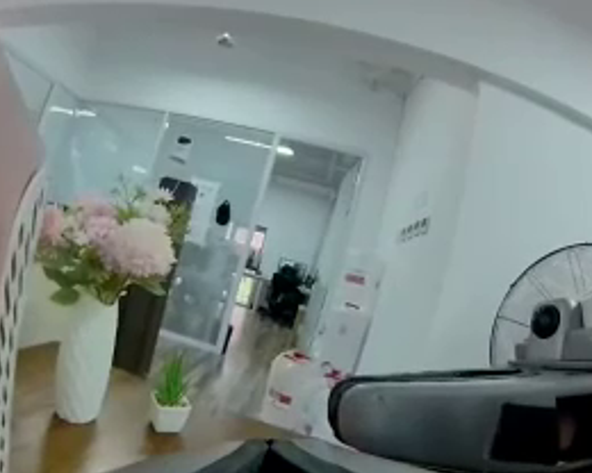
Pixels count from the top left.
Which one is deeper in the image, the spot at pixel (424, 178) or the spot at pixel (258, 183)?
spot at pixel (258, 183)
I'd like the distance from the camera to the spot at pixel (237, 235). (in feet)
10.9
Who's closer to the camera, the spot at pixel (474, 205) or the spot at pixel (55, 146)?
spot at pixel (474, 205)
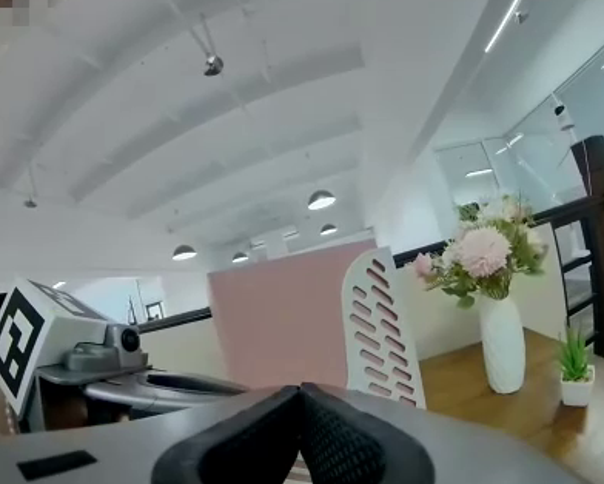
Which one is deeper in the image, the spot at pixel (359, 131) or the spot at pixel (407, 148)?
spot at pixel (359, 131)
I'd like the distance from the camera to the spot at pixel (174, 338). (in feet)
2.2
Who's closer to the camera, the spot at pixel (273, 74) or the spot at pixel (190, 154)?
spot at pixel (273, 74)
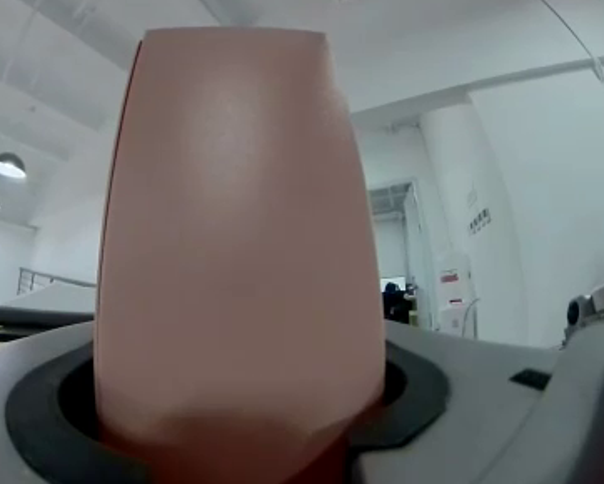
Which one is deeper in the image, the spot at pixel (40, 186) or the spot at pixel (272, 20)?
spot at pixel (40, 186)
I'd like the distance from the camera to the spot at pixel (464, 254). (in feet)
7.5
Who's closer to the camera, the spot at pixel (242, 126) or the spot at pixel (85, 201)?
spot at pixel (242, 126)
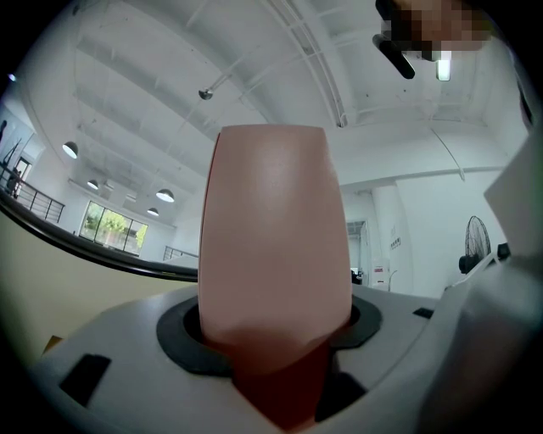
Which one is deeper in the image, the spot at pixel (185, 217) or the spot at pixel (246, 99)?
spot at pixel (185, 217)
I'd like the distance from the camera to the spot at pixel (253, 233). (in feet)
0.2
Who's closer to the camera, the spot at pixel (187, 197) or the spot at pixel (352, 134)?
spot at pixel (352, 134)
